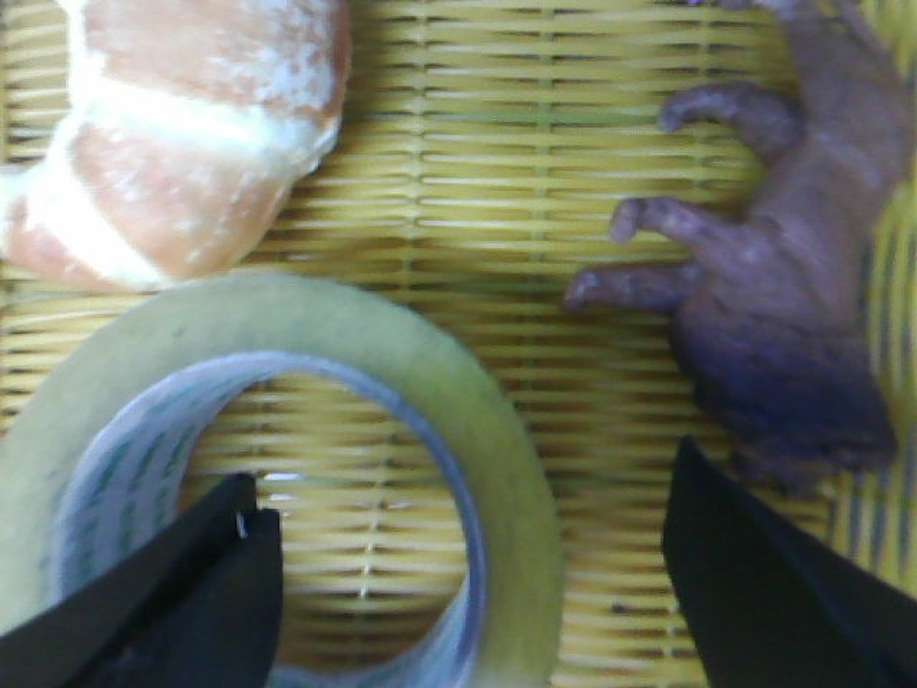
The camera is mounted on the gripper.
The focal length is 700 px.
Question: On a centred gripper, which side is a bumper pad against the tape at pixel [96, 450] least needed, left or right?
Answer: Right.

Question: Suppose the image were accidentally flipped horizontally. Would the brown toy animal at pixel [765, 301] then show up to the left or right of the tape at pixel [96, 450]?
Answer: Left.

Question: Which way should the camera pan to push the brown toy animal at pixel [765, 301] out of the frame as quickly as possible: right or left?
Answer: Left.

Question: Suppose the wrist-camera picture is spun 180 degrees. Of the brown toy animal at pixel [765, 301] or the tape at pixel [96, 450], which ends up closer to the image's top?
Answer: The tape.

